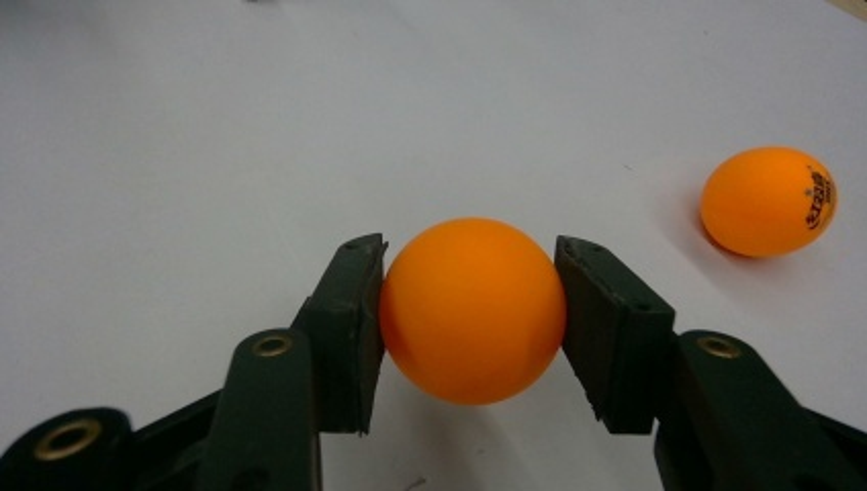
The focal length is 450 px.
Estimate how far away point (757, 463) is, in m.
0.047
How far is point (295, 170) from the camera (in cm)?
17.4
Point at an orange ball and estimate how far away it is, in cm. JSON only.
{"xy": [473, 297], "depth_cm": 7.9}
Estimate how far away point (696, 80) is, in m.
0.232
